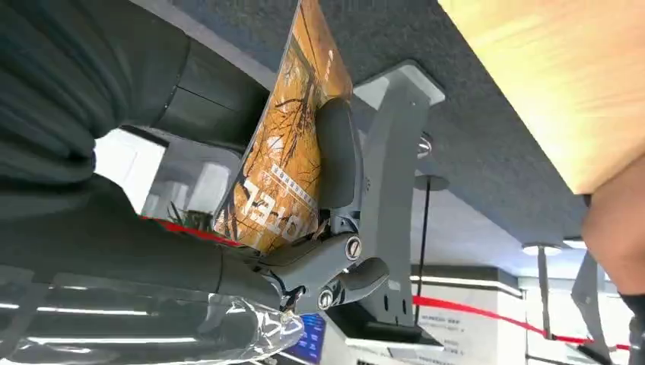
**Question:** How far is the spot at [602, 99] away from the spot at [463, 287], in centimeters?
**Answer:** 553 centimeters

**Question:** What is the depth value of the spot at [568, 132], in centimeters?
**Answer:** 35 centimeters

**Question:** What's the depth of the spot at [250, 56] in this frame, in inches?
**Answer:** 58 inches

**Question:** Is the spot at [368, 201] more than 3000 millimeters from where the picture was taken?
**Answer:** no

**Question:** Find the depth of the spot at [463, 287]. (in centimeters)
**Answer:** 518 centimeters

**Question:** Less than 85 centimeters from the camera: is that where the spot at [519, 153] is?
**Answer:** no

